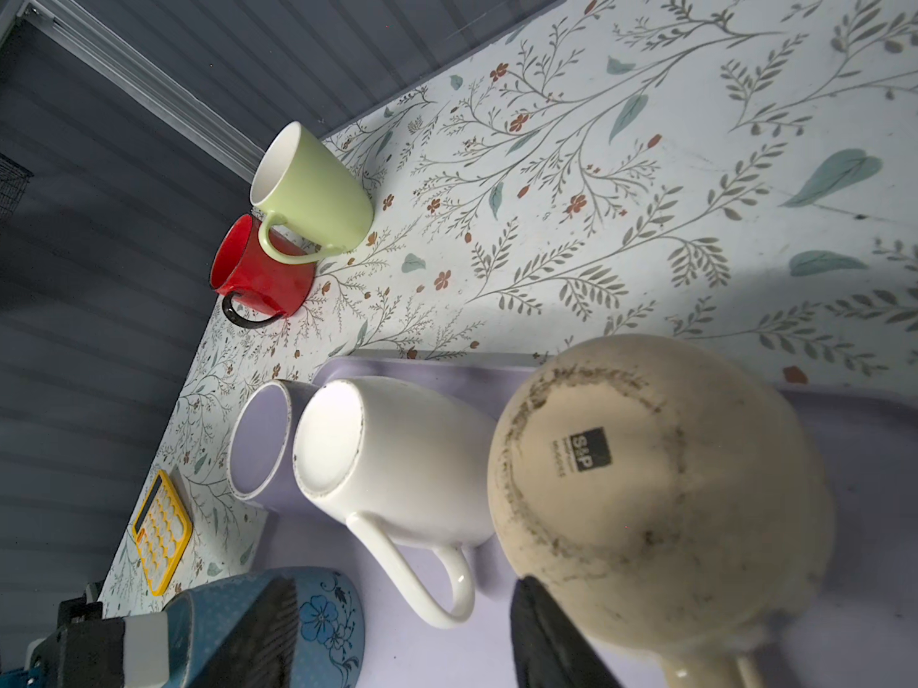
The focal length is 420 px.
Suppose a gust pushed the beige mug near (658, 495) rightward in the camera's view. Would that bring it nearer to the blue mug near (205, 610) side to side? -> No.
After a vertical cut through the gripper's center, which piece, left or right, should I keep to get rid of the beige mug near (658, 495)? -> Left.
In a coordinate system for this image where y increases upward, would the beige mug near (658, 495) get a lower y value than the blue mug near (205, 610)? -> No.
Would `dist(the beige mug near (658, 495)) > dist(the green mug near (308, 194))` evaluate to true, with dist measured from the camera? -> No.
